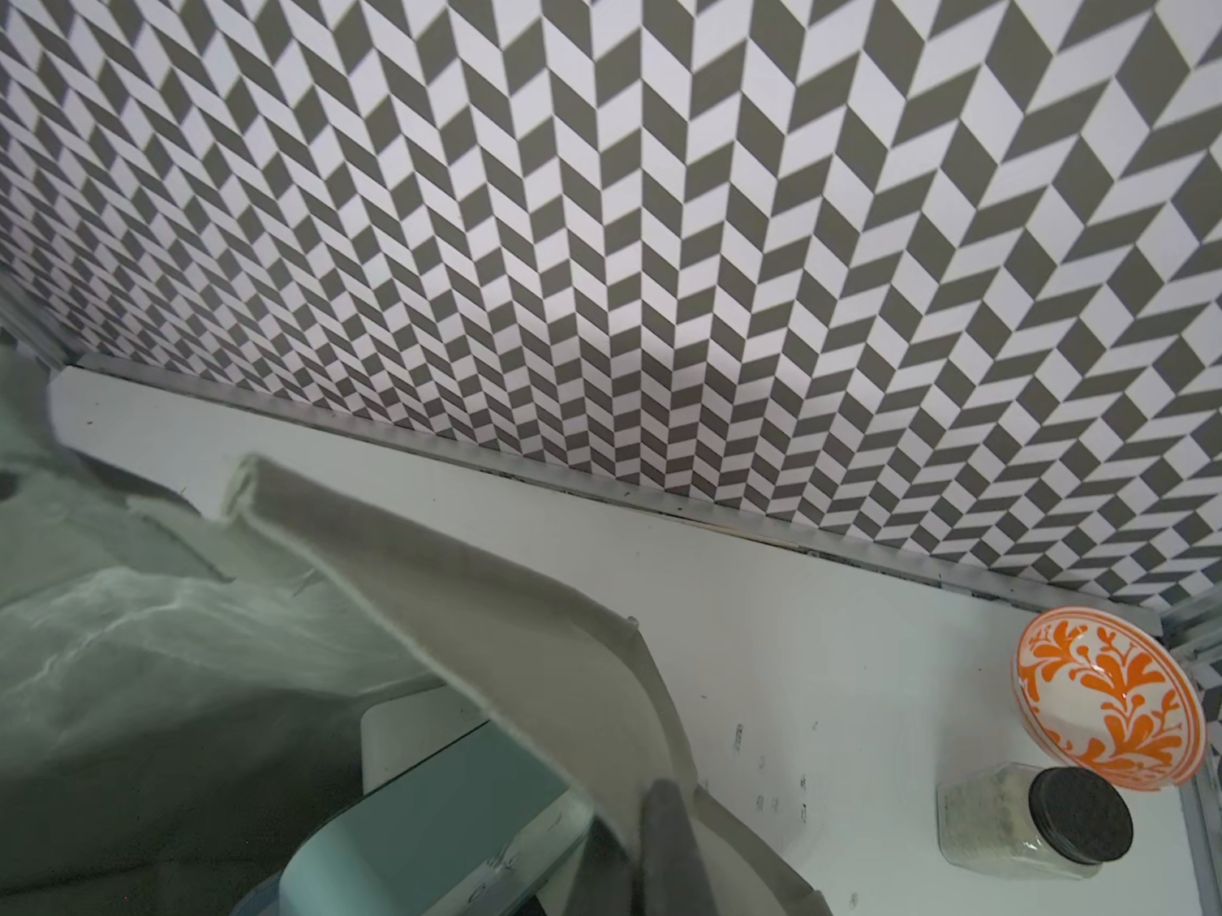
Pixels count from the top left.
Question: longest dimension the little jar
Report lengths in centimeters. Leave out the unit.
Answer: 10.9

